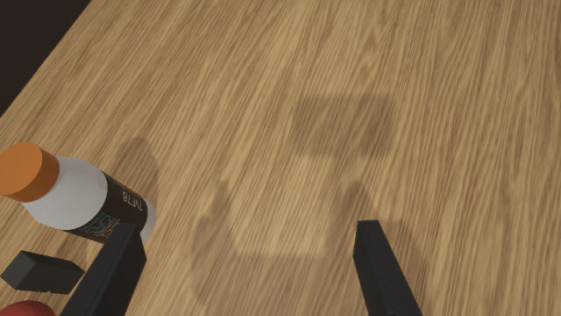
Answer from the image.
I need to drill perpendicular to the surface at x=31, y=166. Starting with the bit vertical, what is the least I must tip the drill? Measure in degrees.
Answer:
0
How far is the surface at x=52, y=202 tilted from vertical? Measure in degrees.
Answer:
21
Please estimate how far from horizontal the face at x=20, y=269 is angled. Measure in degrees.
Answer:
0
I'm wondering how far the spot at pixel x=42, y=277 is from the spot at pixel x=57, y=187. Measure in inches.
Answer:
3
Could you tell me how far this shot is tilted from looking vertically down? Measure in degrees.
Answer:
26
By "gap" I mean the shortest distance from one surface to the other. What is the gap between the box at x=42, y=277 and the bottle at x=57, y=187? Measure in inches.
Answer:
1
